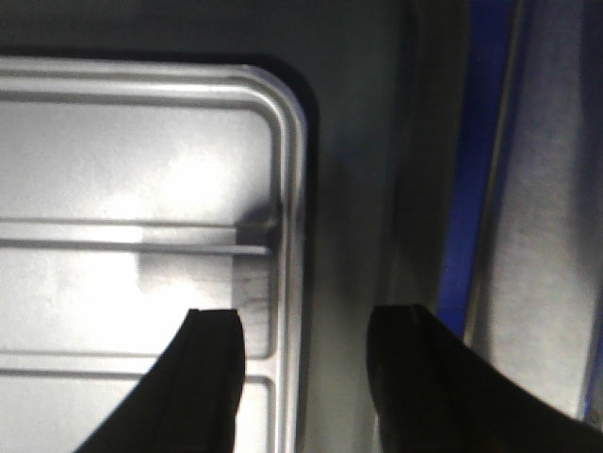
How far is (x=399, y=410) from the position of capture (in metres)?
0.08

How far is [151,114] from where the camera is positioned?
5.07 inches

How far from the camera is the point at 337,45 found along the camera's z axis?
0.12m

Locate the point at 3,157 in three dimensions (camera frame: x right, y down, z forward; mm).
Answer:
(-84, -15, 132)

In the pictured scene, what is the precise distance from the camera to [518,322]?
0.459ft

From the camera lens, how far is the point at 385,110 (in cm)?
12.8

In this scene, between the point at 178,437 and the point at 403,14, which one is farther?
the point at 403,14

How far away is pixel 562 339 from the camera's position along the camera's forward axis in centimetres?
14.0

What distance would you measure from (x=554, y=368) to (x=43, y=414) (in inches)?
6.35

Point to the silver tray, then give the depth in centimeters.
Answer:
[141, 170], 13.3 centimeters

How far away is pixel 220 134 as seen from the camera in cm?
12.9

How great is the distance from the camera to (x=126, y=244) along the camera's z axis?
13.9 centimetres

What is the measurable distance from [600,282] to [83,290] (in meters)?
0.15

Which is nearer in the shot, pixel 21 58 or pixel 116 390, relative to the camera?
pixel 21 58

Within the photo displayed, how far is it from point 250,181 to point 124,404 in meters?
0.07

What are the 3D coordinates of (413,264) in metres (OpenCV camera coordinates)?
(0.033, 0.016, 0.138)

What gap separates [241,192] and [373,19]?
0.06 metres

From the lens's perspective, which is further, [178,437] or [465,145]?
[465,145]

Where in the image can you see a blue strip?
[476, 170]
